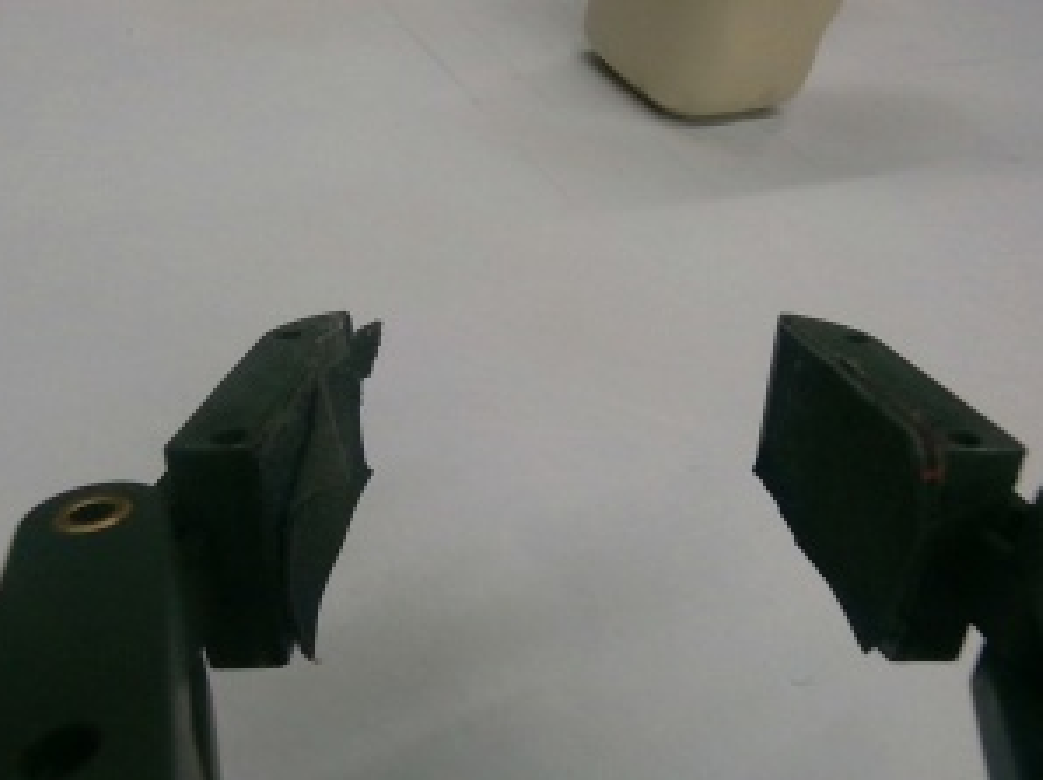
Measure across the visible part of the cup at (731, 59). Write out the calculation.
Real size ≈ 9.0 cm
Endpoints: (596, 59), (813, 59)
Size in the image = 813 − 596 = 217 px
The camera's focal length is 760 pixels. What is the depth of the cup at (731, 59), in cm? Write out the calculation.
Distance = focal length × real size ÷ size in the image = 760 × 9.0 ÷ 217 = 31.5 cm
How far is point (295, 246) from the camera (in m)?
0.215
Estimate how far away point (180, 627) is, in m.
0.061
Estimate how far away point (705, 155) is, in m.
0.298
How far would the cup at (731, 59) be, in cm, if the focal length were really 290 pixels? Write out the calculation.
Distance = focal length × real size ÷ size in the image = 290 × 9.0 ÷ 217 = 12.0 cm
